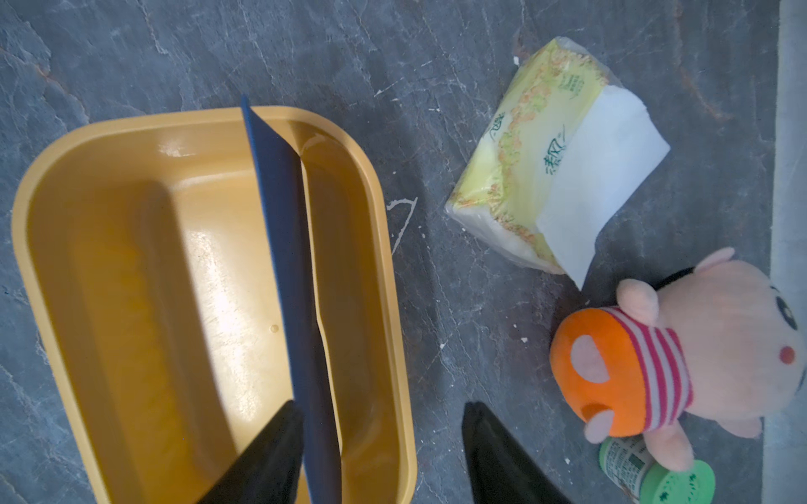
<question>Grasp planning: width of the tissue pack near (524, 174)? Use a full sentence.</question>
<answer>Side to side, the width of the tissue pack near (524, 174) is about 11.4 cm.</answer>
